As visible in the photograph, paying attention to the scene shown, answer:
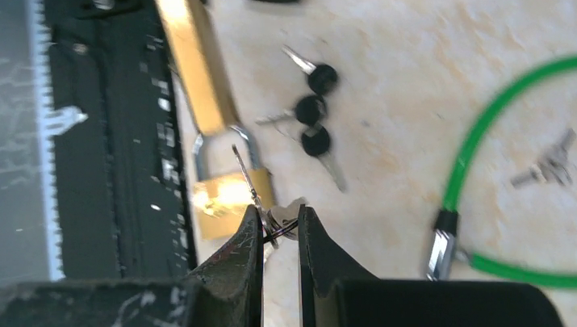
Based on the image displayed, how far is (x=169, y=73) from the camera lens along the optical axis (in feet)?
1.083

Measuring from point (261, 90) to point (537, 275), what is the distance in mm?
277

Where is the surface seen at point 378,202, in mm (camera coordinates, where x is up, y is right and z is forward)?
(-33, 77, 296)

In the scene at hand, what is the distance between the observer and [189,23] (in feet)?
0.351

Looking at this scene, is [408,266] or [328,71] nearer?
[408,266]

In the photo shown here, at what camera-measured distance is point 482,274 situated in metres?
0.278

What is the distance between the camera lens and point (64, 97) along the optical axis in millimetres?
332

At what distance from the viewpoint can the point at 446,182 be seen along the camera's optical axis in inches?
11.47

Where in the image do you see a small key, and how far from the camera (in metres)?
[245,177], 0.297 metres

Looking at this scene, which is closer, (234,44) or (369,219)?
(369,219)

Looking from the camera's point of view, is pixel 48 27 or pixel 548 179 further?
pixel 48 27

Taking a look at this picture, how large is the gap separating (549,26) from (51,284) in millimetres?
387

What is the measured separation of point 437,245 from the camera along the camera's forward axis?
0.268 m

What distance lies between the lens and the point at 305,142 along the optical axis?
0.983 feet

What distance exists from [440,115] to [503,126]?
0.177 feet

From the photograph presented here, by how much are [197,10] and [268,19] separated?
22.8 centimetres

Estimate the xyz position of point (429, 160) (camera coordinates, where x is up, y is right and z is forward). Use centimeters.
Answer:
(0.3, 12.1, 29.5)

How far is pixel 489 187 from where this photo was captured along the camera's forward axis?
287 mm
